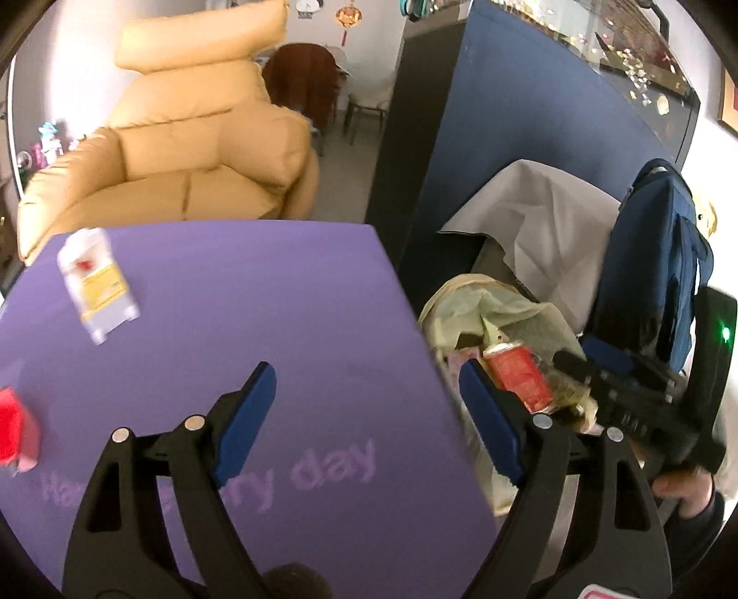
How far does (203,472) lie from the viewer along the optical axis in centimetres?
5.0

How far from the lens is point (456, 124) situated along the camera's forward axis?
396mm

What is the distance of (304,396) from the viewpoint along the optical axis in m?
0.20

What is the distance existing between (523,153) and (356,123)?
2.98m

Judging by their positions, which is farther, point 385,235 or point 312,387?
point 385,235

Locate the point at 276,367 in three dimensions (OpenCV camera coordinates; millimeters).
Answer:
(-70, 58, 211)

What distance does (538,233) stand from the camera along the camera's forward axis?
36.6 cm

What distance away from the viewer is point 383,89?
91.30 inches

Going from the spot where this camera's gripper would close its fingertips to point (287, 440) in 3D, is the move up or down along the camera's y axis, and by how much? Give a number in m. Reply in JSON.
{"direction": "down", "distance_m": 0.067}

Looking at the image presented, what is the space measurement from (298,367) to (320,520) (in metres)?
0.12

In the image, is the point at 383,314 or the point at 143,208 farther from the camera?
the point at 143,208

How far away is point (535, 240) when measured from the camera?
0.37 metres

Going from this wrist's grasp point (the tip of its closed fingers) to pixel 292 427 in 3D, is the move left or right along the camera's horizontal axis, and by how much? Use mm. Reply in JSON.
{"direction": "left", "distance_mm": 52}

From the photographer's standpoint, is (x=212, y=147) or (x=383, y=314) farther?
(x=212, y=147)

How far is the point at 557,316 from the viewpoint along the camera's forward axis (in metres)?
0.30

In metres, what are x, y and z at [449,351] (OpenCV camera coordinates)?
(0.076, 0.052, 0.245)

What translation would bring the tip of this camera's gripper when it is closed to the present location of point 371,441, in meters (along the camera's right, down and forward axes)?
(0.004, 0.072, 0.054)

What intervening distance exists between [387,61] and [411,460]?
4344 millimetres

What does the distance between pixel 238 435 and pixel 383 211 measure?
2.484 ft

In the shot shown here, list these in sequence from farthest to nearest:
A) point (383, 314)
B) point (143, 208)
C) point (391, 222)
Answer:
point (391, 222) → point (143, 208) → point (383, 314)

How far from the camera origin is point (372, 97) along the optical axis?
2.36 meters

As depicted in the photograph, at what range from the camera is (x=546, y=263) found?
1.196 feet

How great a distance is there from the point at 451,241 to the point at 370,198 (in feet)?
1.54

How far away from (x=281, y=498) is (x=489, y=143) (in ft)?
1.84

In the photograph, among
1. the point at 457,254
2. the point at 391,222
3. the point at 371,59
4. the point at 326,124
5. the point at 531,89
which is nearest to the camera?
the point at 531,89

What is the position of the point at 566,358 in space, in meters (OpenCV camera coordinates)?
(0.151, 0.048, 0.170)

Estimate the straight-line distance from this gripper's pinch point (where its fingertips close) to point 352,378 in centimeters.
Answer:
9.6
